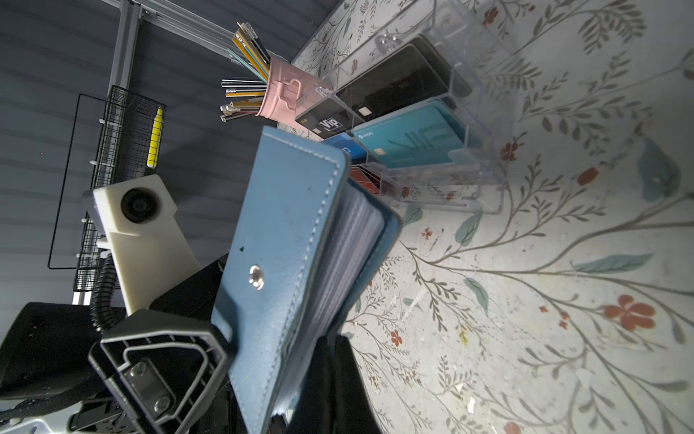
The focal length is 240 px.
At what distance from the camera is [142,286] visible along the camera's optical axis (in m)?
0.151

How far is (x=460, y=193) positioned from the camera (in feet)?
0.669

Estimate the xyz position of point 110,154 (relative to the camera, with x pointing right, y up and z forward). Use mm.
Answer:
(-520, 125, 565)

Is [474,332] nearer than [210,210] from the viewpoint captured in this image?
Yes

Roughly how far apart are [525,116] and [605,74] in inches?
1.55

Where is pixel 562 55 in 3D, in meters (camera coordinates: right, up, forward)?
(0.148, 0.094, 0.157)

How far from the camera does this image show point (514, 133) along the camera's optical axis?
6.88 inches

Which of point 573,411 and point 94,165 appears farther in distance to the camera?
point 94,165

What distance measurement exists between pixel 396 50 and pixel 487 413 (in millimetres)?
230

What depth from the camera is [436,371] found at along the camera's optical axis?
20.0 centimetres

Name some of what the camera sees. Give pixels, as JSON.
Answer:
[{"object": "clear acrylic rack", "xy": [484, 124]}]

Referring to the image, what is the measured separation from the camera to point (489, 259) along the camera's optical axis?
17.7 centimetres

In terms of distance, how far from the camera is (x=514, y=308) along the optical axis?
0.161 m

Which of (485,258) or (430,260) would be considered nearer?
(485,258)

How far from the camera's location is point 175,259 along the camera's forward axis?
0.169 meters

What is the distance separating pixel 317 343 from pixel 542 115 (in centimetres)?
19.3

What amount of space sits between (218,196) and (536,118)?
2.356 ft

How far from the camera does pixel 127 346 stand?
0.122 m
